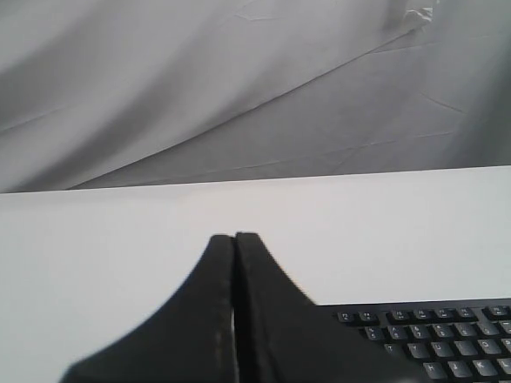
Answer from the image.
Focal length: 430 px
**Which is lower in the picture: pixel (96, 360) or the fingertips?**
Pixel (96, 360)

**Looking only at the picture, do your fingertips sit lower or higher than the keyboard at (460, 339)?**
Higher

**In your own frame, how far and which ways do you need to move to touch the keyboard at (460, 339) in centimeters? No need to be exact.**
Right 12 centimetres, down 10 centimetres and forward 8 centimetres

